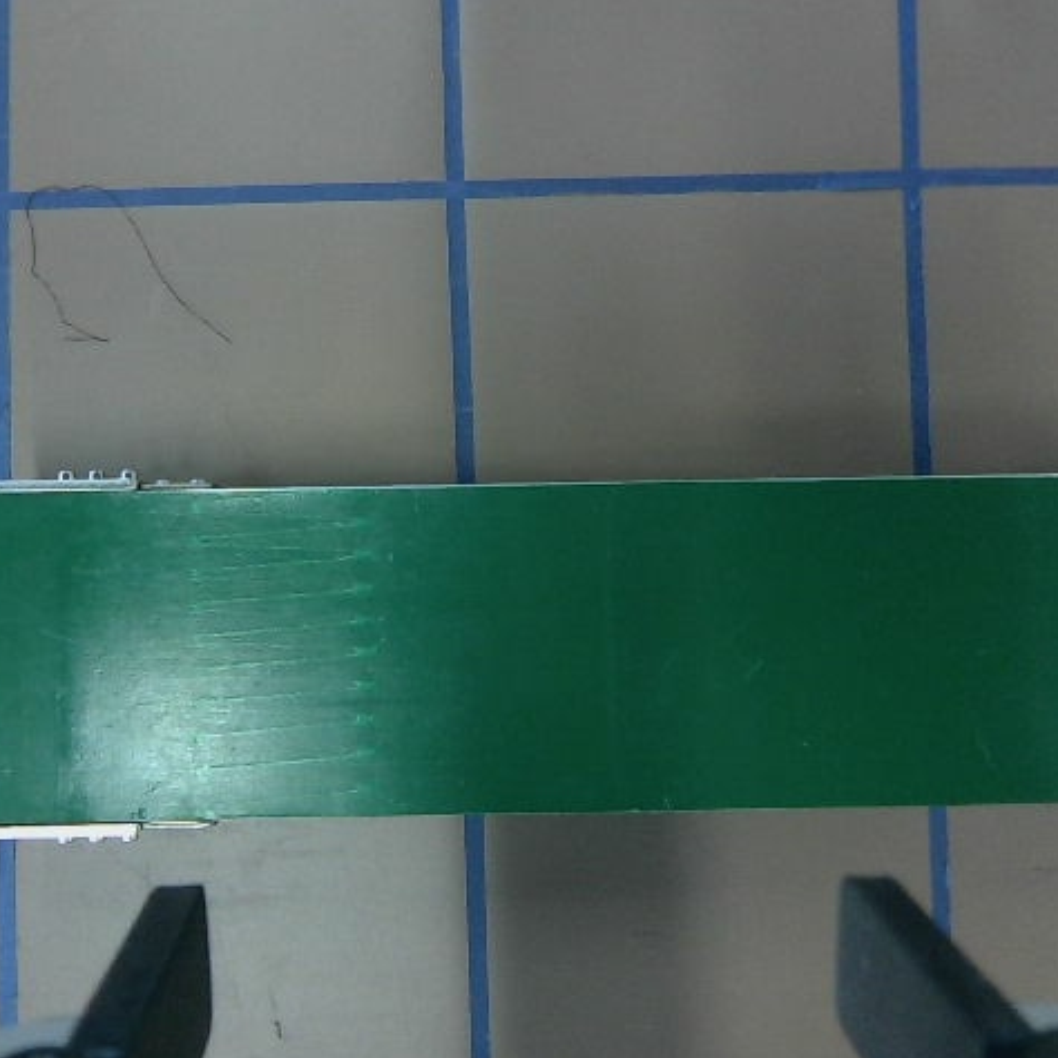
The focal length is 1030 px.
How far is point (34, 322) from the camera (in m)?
0.543
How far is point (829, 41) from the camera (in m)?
0.553
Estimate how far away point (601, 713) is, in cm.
46.9
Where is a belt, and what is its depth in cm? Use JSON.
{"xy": [385, 652], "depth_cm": 46.9}
